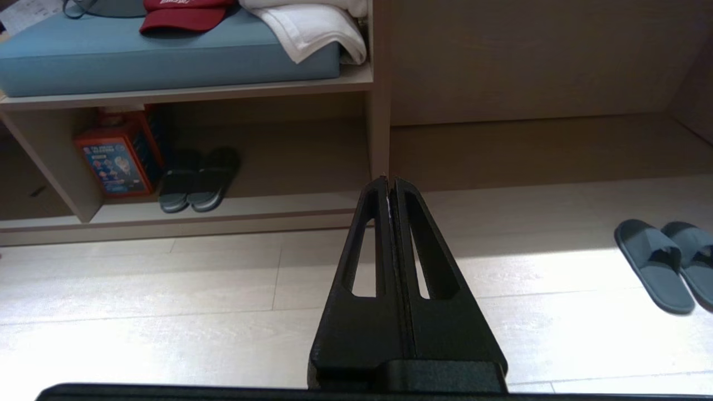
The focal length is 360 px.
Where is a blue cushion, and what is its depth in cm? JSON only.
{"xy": [87, 54], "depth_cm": 71.8}
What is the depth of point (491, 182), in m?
1.154
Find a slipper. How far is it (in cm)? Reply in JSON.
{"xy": [649, 249], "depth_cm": 86.9}
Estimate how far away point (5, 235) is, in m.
0.988
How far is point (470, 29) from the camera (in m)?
1.191
